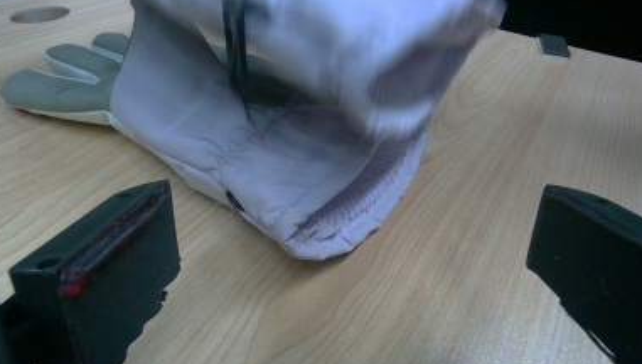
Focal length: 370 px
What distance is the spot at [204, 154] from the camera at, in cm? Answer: It's roughly 16.2 centimetres from the lens.
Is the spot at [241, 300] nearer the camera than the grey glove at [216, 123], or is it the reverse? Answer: It looks like the spot at [241, 300] is nearer.
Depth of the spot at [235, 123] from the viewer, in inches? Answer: Somewhere near 6.7 inches.
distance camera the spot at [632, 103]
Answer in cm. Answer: Somewhere near 25.4 centimetres.
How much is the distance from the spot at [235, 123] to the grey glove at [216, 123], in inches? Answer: Best guess: 0.4 inches.
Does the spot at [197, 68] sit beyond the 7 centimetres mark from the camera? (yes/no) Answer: yes
